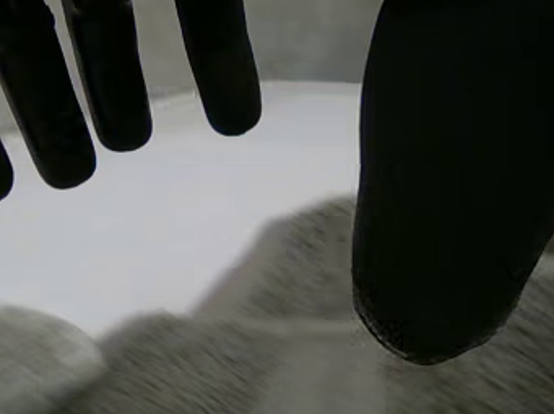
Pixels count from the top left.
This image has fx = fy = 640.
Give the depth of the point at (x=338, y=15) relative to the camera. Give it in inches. 43.7 in
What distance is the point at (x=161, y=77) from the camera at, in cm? 80.3 cm
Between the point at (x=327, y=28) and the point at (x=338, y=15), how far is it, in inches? 1.5 in
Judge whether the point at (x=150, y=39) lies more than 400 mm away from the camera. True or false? true
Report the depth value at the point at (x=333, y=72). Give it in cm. 112.9 cm
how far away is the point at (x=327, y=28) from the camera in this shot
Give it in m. 1.089 m
